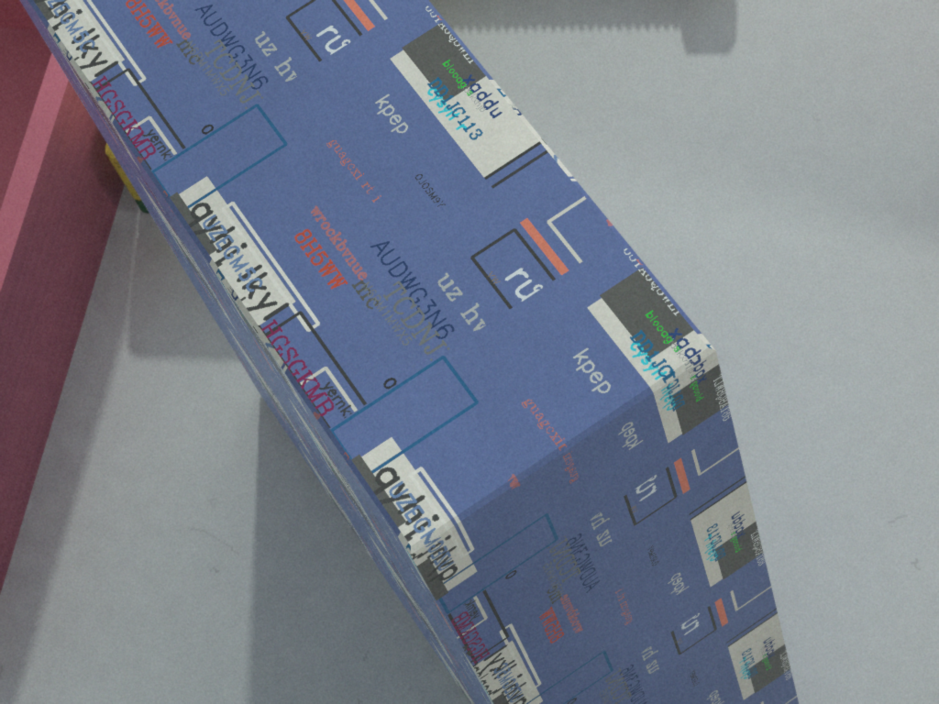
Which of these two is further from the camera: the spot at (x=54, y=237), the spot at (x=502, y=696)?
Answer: spot at (x=54, y=237)
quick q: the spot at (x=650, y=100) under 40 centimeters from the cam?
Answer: No
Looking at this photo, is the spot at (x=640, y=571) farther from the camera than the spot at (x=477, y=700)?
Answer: No
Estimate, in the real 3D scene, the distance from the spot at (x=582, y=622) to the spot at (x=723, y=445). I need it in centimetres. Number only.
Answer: 4.4
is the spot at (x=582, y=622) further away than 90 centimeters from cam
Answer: No
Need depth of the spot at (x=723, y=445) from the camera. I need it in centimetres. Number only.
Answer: 40.2
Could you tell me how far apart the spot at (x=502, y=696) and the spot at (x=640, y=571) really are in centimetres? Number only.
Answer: 3.4
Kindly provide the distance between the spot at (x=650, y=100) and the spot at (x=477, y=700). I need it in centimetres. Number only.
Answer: 20.2
